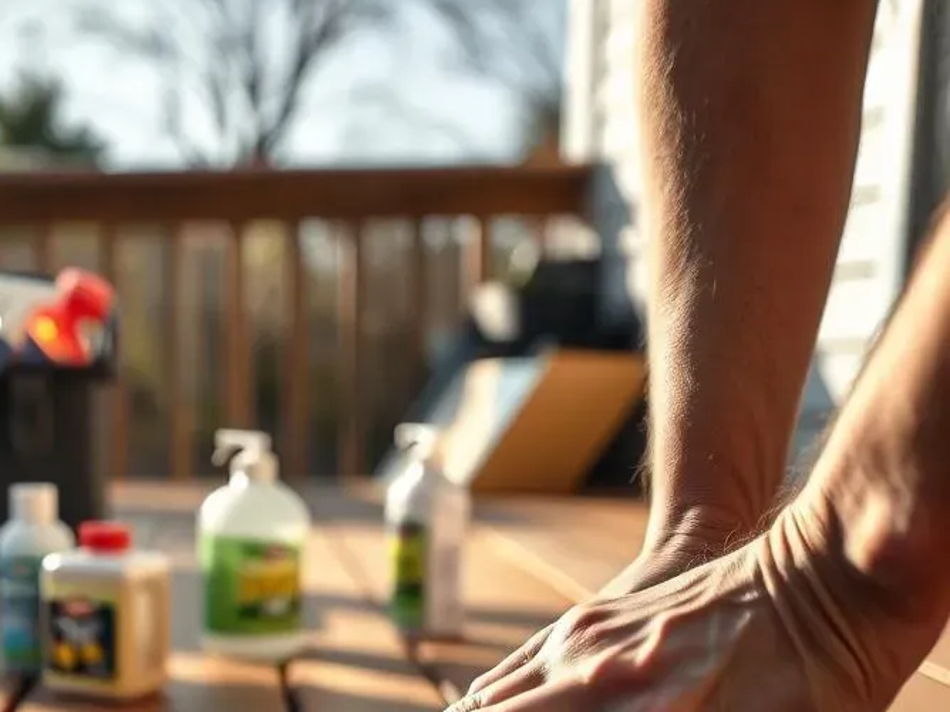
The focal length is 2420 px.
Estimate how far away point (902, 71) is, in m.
2.694
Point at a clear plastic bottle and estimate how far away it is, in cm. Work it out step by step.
Pixel: (253, 556)
Opposite edges: (246, 434), (256, 657)
Apparent size = sqrt((256 - 246)^2 + (657 - 434)^2) = 223 px
Actual size: about 18.0 cm
Depth = focal length * actual size / apparent size = 2420 * 18.0 / 223 = 195.3 cm
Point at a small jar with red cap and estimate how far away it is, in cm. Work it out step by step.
Pixel: (105, 616)
Opposite edges: (103, 522), (108, 698)
Apparent size = sqrt((108 - 103)^2 + (698 - 522)^2) = 176 px
Actual size: about 13.2 cm
Depth = focal length * actual size / apparent size = 2420 * 13.2 / 176 = 181.5 cm
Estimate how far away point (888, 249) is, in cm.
274.2
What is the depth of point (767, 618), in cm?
121.7
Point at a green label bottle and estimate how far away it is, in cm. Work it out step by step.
Pixel: (251, 586)
Opposite edges: (202, 550), (302, 621)
Apparent size = sqrt((302 - 202)^2 + (621 - 550)^2) = 123 px
Actual size: about 9.9 cm
Depth = focal length * actual size / apparent size = 2420 * 9.9 / 123 = 194.8 cm
